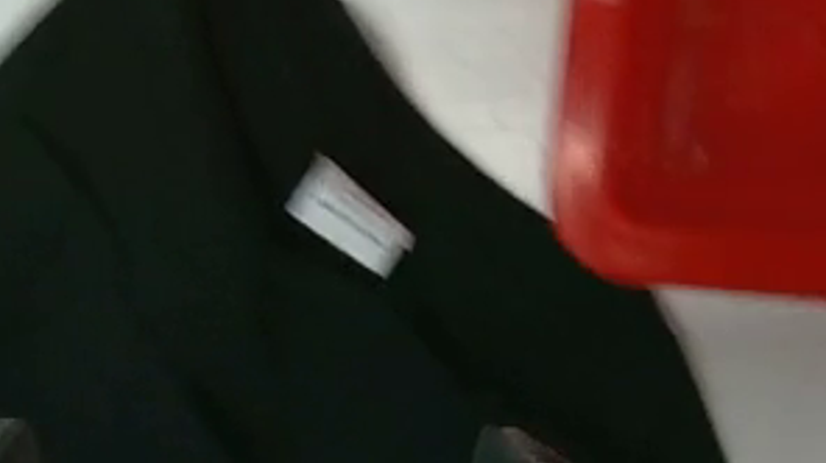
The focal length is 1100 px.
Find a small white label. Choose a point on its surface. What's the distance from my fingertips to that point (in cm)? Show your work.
Where the fingertips would meet: pixel (251, 447), depth ≈ 14.9 cm
Small white label: pixel (350, 216), depth ≈ 32.7 cm
Forward = object depth − fingertip depth = 32.7 − 14.9 = 17.8 cm
Right of the fingertips ≈ 2.6 cm
Down from the fingertips ≈ -4.6 cm
Straight-line distance = √(forward² + right² + down²) = √(17.8² + 2.6² + (-4.6)²) = 18.6 cm
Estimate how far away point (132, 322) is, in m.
0.35
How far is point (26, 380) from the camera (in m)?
0.36
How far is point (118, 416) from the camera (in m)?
0.35
